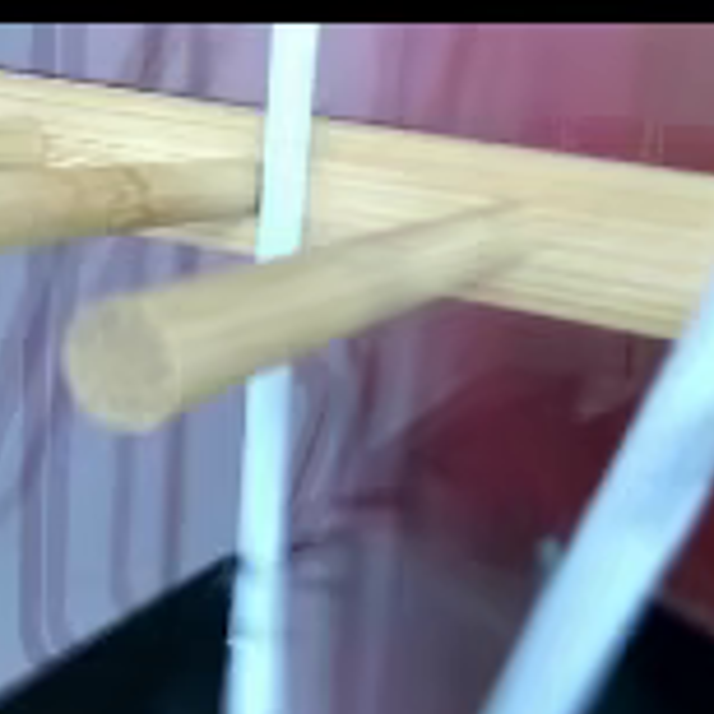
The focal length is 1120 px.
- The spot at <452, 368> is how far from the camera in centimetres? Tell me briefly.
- I'd estimate 15.3 cm.
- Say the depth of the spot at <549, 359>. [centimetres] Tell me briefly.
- It's about 14.7 cm away.
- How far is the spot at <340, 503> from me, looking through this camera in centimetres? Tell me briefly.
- Somewhere near 16.5 cm.
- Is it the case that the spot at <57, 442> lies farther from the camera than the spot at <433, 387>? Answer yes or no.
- Yes.
